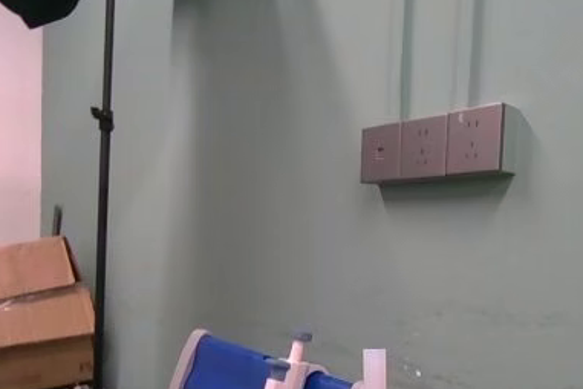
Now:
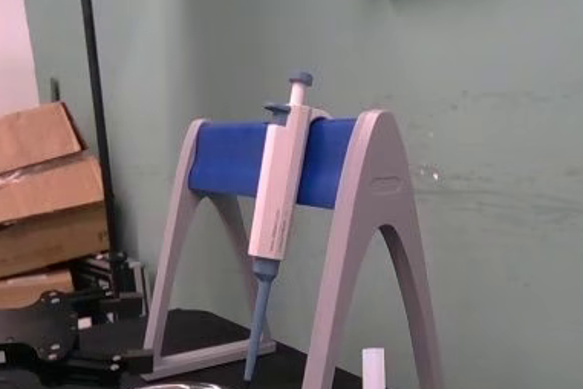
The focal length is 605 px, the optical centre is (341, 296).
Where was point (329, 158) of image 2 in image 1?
out of view
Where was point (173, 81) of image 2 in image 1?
[174, 235]
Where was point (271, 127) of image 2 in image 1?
[270, 382]
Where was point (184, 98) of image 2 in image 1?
[184, 258]
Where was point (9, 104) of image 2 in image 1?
[10, 227]
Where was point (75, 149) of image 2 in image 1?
[70, 281]
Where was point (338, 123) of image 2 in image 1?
[334, 383]
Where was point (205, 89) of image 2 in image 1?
[204, 248]
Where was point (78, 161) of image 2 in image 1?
[71, 293]
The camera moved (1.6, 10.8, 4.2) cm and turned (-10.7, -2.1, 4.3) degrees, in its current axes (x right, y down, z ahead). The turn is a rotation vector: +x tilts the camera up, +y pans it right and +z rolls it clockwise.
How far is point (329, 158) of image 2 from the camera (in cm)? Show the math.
Match in image 1: out of view, so can't triangulate
Depth ≈ 45.8 cm
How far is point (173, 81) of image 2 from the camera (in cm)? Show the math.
Match in image 1: (174, 235)
Lens distortion: small
Corrected for the turn = (174, 235) rotated by (10.7, 2.1, -4.3) degrees = (184, 131)
Disparity in y = 131 - 81 = 50 px
Pixels from centre = 131 - 296 = -165 px
Depth = (focal length × move down - pixels from centre × move ahead) / disparity = (605 × 10.8 - (-165) × 4.2) / 50 = (6534 - (-693)) / 50 = 7227 / 50 = 144.5 cm
